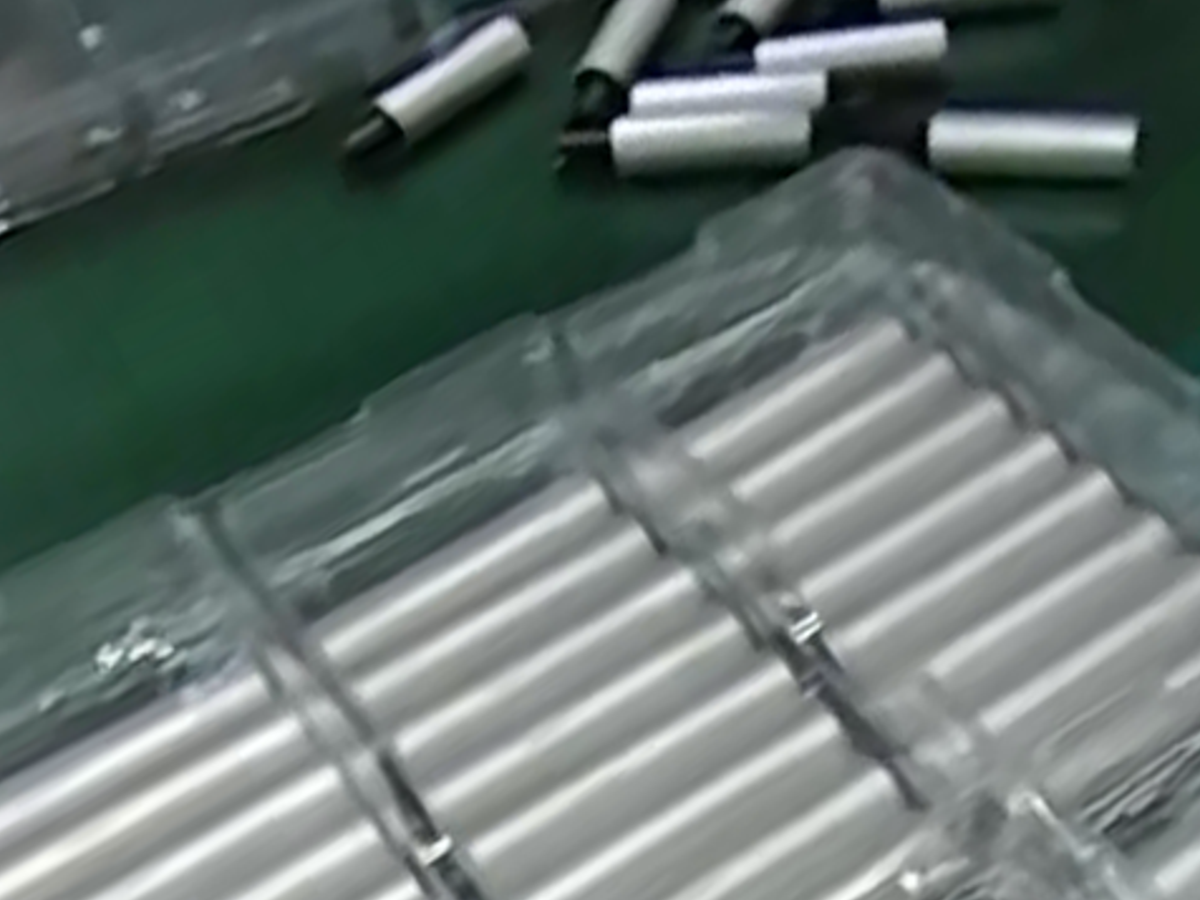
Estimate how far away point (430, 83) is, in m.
0.679
